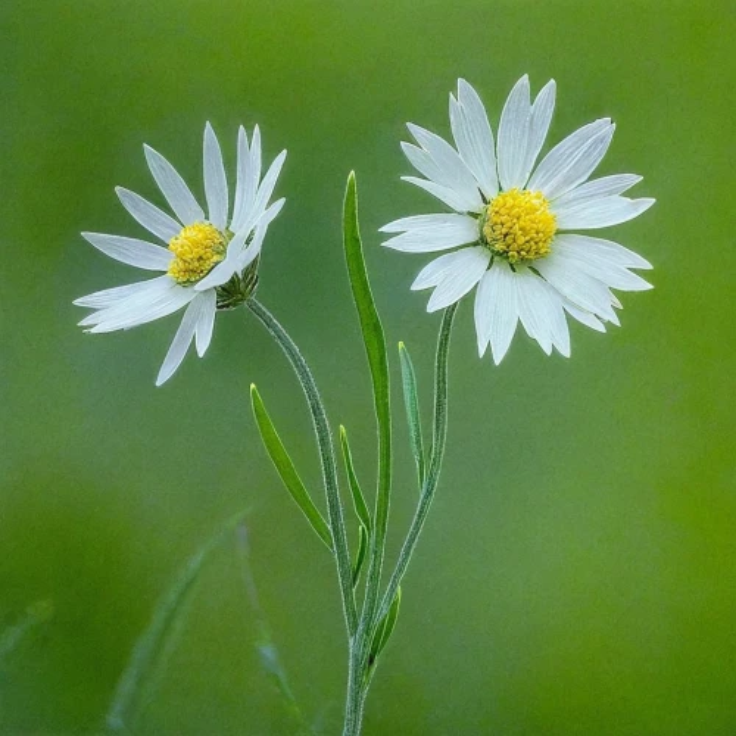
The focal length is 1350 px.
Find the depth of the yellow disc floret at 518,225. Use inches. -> Approximately 6.7 in.
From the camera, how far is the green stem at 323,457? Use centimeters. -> Around 17.4 cm.
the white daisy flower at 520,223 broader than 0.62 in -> yes
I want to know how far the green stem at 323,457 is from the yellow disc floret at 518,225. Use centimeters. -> Close to 3.9 cm.
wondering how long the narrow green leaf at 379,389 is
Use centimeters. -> Roughly 5.9 cm at its longest.
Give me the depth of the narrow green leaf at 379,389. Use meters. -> The depth is 0.180 m.
